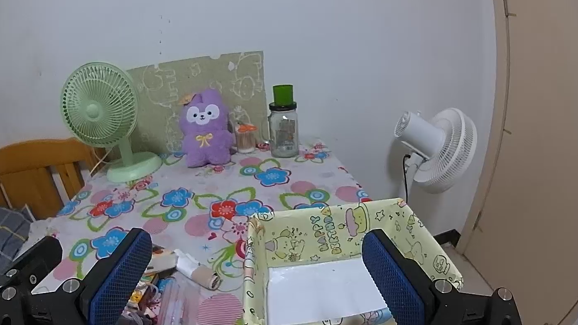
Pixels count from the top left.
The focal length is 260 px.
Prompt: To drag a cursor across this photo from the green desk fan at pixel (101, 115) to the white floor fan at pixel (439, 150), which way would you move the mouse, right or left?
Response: Right

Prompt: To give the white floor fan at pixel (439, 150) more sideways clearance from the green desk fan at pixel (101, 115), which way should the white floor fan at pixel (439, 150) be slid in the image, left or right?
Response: Right

